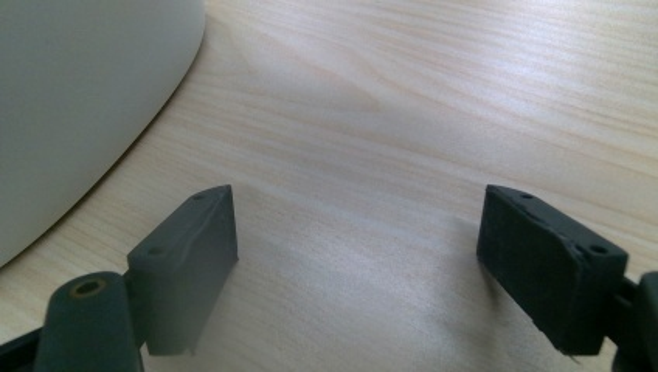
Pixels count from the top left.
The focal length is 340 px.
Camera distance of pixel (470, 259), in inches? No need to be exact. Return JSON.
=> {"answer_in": 5}
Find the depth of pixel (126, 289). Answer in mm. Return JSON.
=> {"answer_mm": 65}
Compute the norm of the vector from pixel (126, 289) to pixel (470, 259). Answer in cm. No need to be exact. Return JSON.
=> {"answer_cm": 10}
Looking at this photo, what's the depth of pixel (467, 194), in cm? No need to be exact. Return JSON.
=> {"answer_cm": 12}
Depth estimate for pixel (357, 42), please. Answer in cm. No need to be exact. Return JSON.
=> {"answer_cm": 16}
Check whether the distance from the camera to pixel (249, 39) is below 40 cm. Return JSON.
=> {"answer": true}
